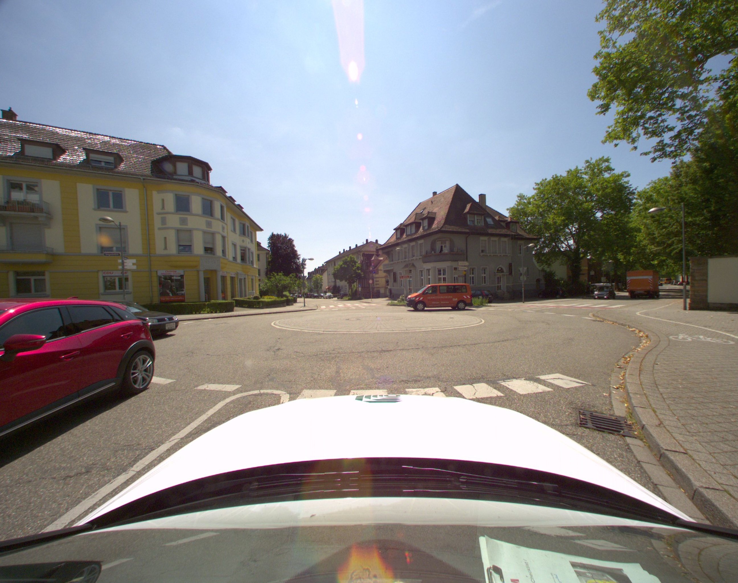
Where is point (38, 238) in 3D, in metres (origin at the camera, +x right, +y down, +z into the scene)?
(-24.69, -3.73, 20.33)

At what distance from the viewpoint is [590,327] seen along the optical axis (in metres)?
9.79

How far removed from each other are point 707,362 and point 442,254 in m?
27.7

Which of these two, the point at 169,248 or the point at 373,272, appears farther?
the point at 373,272

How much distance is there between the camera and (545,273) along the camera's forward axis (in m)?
41.8

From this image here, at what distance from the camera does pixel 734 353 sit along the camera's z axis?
18.1ft

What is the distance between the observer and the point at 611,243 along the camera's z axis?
34824 mm

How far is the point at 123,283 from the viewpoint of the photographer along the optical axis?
2642 centimetres

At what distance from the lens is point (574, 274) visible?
41.9 m

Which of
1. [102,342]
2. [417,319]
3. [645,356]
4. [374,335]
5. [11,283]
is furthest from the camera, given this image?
[11,283]

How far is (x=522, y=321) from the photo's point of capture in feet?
39.2

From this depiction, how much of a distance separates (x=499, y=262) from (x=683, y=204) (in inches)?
832

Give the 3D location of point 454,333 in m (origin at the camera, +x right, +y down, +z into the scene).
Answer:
(2.53, 1.36, 8.69)

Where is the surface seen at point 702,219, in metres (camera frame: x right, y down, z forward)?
(17.87, -3.79, 15.02)

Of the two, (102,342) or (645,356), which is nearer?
(102,342)

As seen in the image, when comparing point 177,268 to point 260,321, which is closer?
point 260,321

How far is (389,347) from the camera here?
22.5 ft

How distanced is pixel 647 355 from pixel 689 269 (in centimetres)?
1480

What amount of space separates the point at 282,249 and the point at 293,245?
8.02ft

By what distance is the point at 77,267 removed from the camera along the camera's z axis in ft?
69.2

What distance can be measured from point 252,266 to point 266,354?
125 feet

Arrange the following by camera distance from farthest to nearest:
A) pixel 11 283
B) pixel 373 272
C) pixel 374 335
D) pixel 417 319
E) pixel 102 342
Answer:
pixel 373 272
pixel 11 283
pixel 417 319
pixel 374 335
pixel 102 342

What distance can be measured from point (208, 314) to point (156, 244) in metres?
10.1
